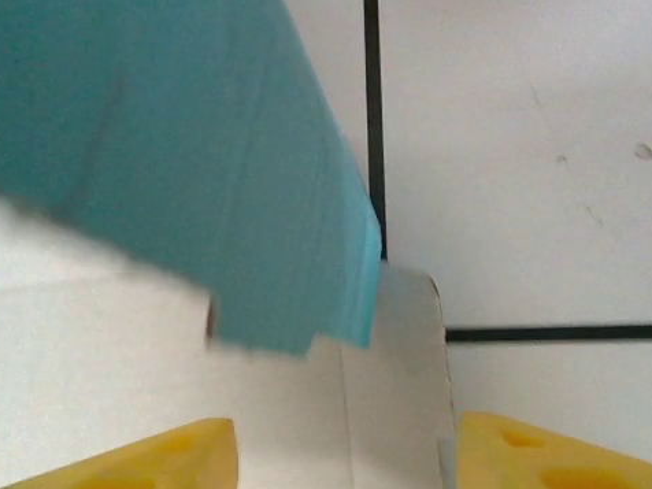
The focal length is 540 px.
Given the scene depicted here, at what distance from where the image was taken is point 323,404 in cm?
13.0

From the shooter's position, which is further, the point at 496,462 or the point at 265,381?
the point at 265,381

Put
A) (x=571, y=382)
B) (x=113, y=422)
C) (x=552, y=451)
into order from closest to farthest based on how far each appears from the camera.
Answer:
1. (x=552, y=451)
2. (x=571, y=382)
3. (x=113, y=422)

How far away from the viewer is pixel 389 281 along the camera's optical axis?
0.431 feet

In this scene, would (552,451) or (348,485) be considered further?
(348,485)

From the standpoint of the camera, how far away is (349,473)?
0.127 metres

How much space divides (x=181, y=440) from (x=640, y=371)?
9.8cm

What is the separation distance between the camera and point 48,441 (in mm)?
143

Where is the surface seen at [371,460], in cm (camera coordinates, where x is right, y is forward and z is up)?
(1.1, 12.6, -5.1)

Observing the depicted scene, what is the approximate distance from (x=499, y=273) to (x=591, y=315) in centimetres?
2.2

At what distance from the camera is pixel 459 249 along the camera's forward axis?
0.424ft

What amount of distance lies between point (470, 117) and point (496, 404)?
0.226 feet

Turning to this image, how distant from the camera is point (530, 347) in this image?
12.3cm

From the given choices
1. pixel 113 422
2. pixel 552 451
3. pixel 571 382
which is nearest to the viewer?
pixel 552 451

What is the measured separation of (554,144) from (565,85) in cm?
1.5

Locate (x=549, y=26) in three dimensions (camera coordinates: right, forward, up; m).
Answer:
(0.056, 0.133, 0.054)

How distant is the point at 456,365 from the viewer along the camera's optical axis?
125 mm

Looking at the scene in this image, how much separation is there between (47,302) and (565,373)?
134mm

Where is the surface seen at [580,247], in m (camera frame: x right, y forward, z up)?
(0.059, 0.124, -0.001)

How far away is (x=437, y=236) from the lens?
0.131 meters

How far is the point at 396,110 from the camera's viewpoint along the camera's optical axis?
13.8cm

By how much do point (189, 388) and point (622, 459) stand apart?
100 mm

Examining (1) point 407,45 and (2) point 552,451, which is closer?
(2) point 552,451
